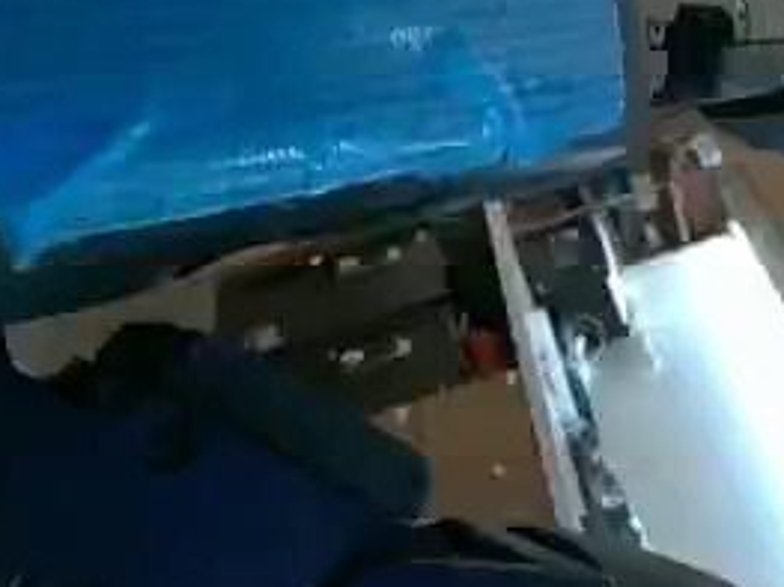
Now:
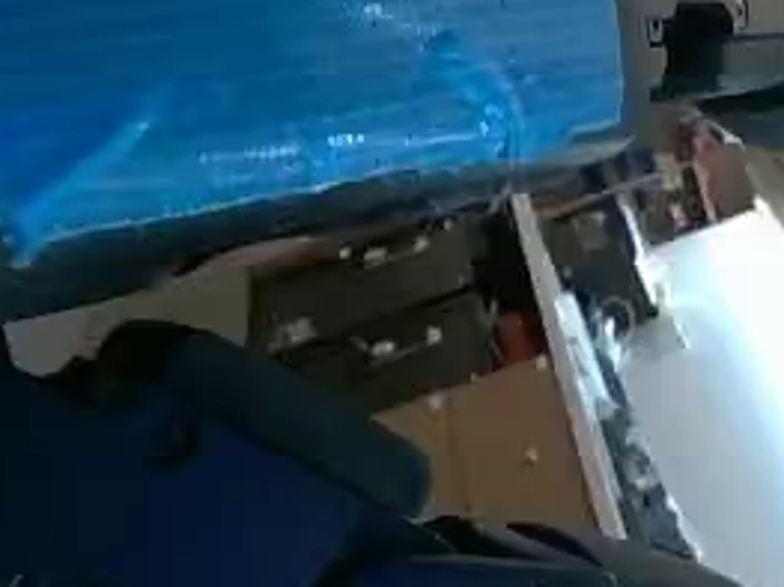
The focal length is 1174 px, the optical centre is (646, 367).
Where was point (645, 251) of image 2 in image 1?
[618, 270]
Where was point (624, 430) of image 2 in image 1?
[591, 448]
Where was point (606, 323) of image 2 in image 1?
[577, 340]
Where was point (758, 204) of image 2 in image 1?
[732, 227]
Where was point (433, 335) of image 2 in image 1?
[403, 346]
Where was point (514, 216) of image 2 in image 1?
[489, 230]
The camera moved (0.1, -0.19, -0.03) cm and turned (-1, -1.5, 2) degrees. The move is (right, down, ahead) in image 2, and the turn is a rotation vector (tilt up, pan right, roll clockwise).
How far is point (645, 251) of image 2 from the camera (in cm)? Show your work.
Match in image 1: (618, 270)
Lens distortion: small
Without the rotation = (618, 270) rotated by (1, 1.5, -2) degrees = (645, 250)
Shift in y = 250 - 251 = -1 px, too small to triangulate
Estimated depth ≈ 360.1 cm
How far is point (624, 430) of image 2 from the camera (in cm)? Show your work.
Match in image 1: (591, 448)
Lens distortion: small
Without the rotation = (591, 448) rotated by (1, 1.5, -2) degrees = (624, 429)
Shift in y = 429 - 430 = -1 px, too small to triangulate
Estimated depth ≈ 286.9 cm
